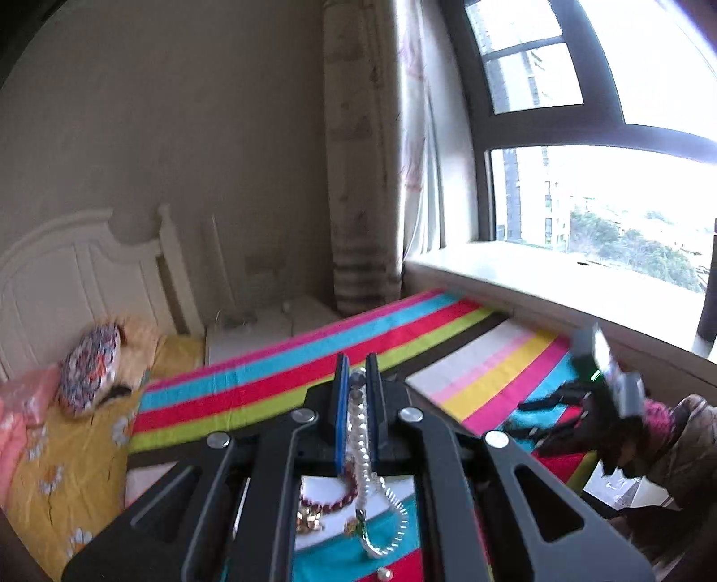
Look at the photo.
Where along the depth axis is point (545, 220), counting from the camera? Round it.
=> It's about 86 centimeters away.
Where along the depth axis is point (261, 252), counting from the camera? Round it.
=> It's about 117 centimeters away.
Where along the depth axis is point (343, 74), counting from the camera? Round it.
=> It's about 87 centimeters away.
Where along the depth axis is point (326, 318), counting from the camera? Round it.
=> It's about 105 centimeters away.
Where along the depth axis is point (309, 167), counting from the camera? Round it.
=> It's about 117 centimeters away.
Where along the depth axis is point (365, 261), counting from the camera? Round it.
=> It's about 105 centimeters away.
